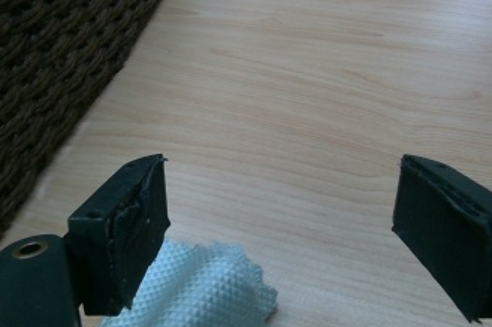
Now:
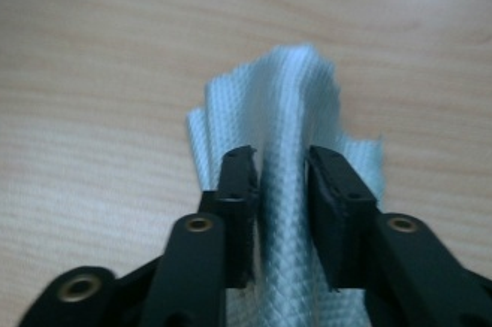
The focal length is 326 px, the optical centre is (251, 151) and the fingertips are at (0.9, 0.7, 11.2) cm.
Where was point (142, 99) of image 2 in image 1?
[257, 151]
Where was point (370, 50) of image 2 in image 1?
[437, 116]
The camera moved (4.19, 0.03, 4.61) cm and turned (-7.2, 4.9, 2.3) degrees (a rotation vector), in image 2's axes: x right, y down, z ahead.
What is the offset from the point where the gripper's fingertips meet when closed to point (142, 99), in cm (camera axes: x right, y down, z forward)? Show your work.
In image 1: (257, 151)
Lens distortion: small
Without the rotation = (257, 151) rotated by (7.2, -4.9, -2.3) degrees = (228, 110)
Disparity in x = 228 - 142 = 86 px
Pixels from centre = 228 - 251 = -23 px
Depth = (focal length * move right - pixels from centre * move ahead) / disparity = (326 * 4.19 - (-23) * 4.61) / 86 = (1365.94 - (-106.03)) / 86 = 1471.97 / 86 = 17.1 cm
Right of the camera = (x - centre x) * depth / focal length = (142 - 251) * 17.1 / 326 = -5.7 cm
Down from the camera = (y - centre y) * depth / focal length = (99 - 151) * 17.1 / 326 = -2.7 cm
Offset = (right, down, depth) - fingertips = (-5.7, -2.7, 17.1) - (0.9, 0.7, 11.2) = (-6.6, -3.4, 5.9) cm
Between the fingers? no
